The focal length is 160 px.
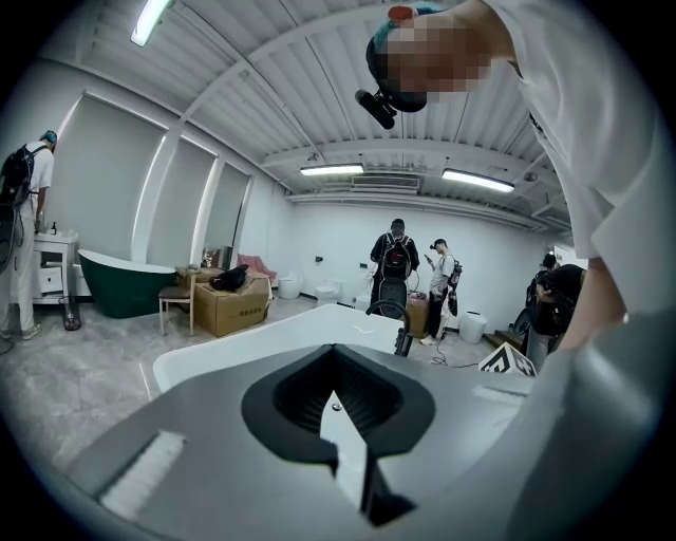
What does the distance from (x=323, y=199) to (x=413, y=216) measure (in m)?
2.26

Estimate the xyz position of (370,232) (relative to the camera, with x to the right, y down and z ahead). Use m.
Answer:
(0.832, -0.863, 3.810)

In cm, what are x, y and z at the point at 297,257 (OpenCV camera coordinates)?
(-111.0, -30.8, 445.5)

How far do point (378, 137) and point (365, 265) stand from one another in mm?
2657

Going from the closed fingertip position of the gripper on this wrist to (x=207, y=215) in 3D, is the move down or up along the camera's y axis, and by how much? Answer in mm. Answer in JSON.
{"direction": "up", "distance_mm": 1010}

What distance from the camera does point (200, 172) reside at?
2054mm

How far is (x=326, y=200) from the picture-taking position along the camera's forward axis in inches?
154.65

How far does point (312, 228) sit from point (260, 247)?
1482mm

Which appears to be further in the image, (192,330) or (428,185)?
(428,185)

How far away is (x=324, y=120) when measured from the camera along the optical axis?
184.4 centimetres

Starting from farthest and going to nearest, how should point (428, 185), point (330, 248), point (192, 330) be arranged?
point (330, 248)
point (428, 185)
point (192, 330)

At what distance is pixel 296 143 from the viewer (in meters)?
2.39

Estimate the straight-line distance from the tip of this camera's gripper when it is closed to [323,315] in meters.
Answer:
1.32

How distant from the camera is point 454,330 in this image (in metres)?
3.08

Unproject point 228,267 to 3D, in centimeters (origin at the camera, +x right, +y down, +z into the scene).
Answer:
(-236.9, -0.4, 312.5)

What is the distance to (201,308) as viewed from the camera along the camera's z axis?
1519 millimetres

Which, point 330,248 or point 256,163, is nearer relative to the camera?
point 256,163

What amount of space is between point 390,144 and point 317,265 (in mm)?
3185

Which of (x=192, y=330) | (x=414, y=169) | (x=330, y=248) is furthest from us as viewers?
(x=330, y=248)

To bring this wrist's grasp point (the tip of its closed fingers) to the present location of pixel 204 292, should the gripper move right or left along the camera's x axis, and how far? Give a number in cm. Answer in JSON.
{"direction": "left", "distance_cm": 151.6}

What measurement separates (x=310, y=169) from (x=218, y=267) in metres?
2.70

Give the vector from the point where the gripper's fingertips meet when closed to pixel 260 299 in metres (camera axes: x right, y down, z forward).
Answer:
(-1.030, 0.372, 1.896)

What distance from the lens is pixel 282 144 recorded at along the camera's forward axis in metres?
2.44

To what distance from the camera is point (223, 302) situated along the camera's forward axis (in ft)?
4.89

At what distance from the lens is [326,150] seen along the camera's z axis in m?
2.32

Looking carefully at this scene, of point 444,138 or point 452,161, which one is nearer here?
point 444,138

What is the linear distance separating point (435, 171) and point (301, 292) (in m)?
4.22
